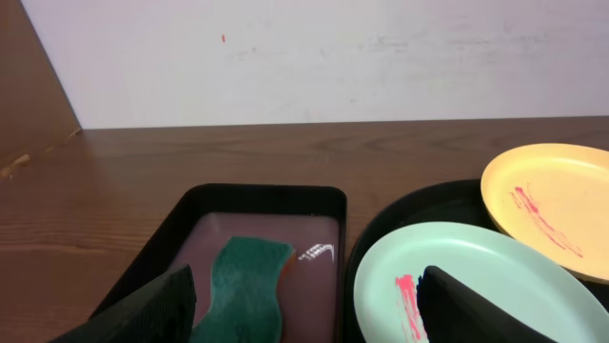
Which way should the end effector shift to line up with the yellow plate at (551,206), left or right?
Right
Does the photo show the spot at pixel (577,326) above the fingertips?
Nope
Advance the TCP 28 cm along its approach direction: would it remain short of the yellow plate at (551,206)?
Nope
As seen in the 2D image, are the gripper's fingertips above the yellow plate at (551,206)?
Nope
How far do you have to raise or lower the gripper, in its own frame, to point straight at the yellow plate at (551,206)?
10.6 cm down
